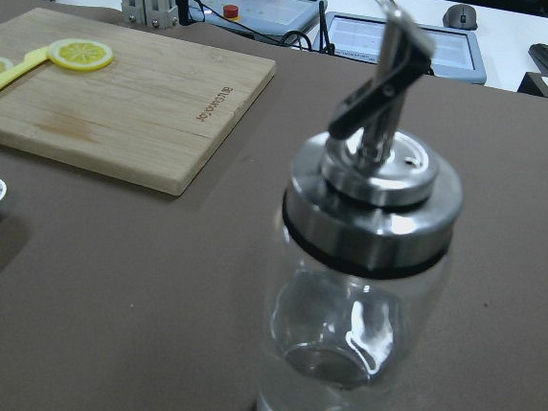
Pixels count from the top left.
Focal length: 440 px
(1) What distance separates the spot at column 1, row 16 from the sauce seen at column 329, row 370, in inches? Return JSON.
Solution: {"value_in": 25.6}
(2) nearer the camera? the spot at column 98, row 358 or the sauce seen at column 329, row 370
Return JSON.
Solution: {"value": "sauce seen at column 329, row 370"}
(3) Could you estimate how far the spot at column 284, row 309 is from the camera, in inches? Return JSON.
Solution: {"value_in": 5.7}
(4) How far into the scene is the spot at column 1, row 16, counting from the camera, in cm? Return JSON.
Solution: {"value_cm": 58.3}
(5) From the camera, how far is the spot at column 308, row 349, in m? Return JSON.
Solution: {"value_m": 0.146}
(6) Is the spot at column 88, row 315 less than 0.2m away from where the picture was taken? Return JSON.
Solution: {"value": false}
